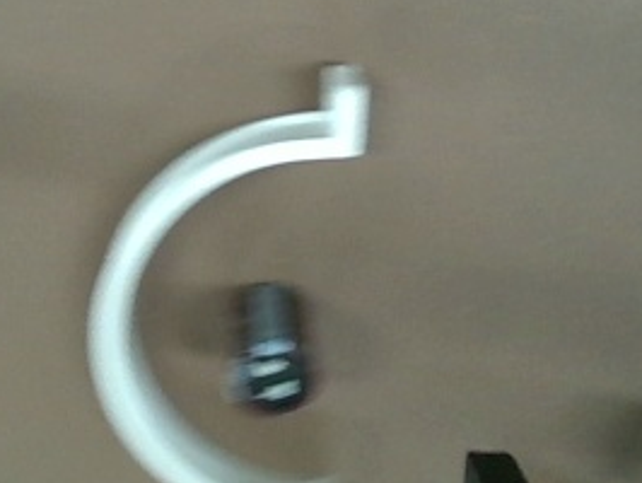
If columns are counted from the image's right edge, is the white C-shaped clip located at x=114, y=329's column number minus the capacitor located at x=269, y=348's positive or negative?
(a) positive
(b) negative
(a) positive
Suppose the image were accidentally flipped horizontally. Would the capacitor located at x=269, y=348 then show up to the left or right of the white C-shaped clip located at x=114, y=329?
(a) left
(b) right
(a) left
